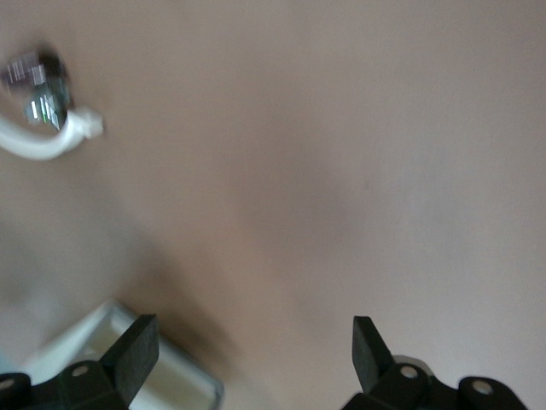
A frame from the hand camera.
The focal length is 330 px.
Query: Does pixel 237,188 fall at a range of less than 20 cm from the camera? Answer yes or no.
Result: no
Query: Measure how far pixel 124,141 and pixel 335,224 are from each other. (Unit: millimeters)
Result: 267 mm
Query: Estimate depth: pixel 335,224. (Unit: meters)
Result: 0.391 m
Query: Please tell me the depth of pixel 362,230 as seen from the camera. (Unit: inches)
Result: 15.3 in
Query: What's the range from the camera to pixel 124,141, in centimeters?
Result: 38.5 cm
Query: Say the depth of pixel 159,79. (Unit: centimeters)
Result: 33.7 cm
